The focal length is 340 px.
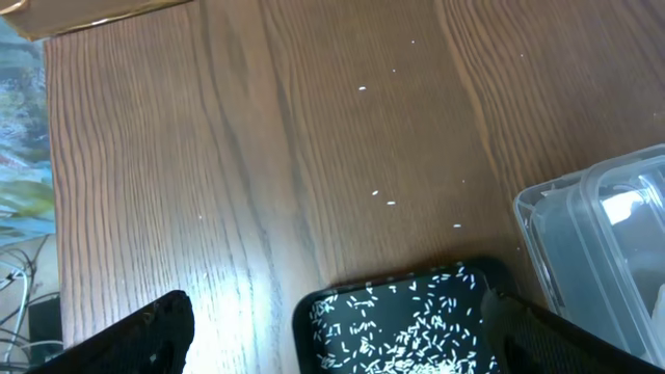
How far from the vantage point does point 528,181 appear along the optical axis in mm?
333

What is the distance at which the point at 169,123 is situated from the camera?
0.367 meters

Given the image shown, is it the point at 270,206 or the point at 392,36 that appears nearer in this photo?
the point at 270,206

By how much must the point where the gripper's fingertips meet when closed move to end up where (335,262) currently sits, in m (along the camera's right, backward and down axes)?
(0.001, -0.231, 0.038)

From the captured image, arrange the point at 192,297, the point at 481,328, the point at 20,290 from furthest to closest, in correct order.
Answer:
1. the point at 20,290
2. the point at 192,297
3. the point at 481,328

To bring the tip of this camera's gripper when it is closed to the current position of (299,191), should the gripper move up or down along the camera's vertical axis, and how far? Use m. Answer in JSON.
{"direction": "up", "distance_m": 0.030}

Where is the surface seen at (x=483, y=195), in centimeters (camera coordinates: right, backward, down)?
(14.7, -33.2, 0.8)

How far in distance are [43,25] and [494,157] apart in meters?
0.531

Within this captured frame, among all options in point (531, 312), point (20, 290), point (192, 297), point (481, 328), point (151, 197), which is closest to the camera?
point (531, 312)

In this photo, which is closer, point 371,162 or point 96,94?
point 371,162

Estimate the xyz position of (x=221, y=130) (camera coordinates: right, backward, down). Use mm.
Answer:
(-121, -362, -61)

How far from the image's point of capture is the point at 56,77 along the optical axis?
0.387m

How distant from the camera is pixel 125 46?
1.283 feet

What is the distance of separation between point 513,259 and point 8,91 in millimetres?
822

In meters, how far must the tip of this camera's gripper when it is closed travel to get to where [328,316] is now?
0.234

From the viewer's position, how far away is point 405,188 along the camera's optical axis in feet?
1.108

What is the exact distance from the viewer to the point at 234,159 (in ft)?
1.163

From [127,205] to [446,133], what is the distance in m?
0.340

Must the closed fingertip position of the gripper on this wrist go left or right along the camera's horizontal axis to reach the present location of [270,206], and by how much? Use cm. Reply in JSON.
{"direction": "left", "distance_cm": 6.4}

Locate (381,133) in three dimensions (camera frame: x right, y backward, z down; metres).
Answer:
(0.049, -0.351, -0.056)

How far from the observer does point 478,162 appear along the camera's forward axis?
1.113 feet

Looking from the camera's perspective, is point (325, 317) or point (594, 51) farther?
point (594, 51)

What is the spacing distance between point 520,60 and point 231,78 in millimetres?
316

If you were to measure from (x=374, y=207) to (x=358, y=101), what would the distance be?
0.378ft

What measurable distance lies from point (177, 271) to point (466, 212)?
29.1cm

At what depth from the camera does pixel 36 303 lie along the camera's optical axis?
113.2 centimetres

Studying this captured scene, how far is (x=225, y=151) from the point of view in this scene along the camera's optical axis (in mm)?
357
